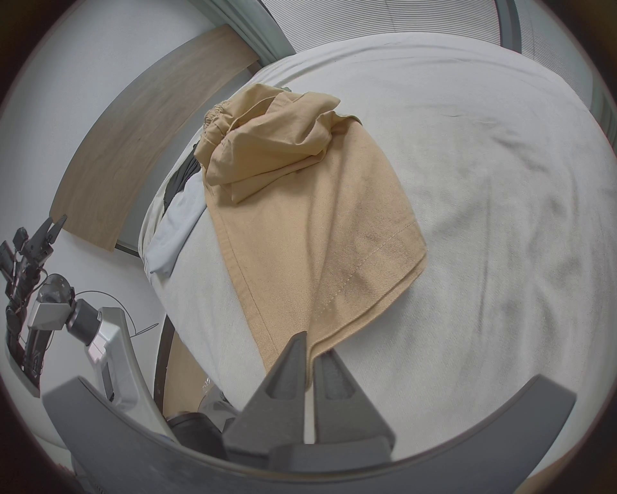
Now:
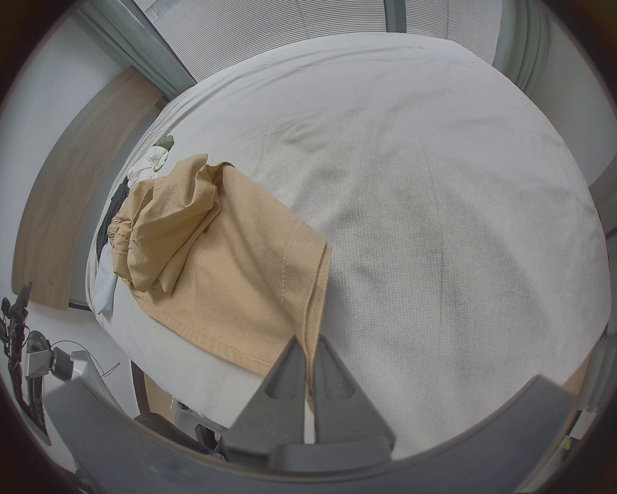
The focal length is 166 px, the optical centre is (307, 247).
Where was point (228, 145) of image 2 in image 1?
[408, 112]
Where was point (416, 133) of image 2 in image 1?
out of view
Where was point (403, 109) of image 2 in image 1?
out of view
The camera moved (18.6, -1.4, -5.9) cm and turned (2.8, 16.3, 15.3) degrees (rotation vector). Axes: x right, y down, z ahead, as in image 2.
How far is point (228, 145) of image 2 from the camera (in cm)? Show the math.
Same point in image 1: (408, 112)
Lens distortion: too large to triangulate
Depth ≈ 27.0 cm
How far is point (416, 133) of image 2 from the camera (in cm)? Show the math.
Same point in image 1: out of view, so can't triangulate
Depth ≈ 17.4 cm
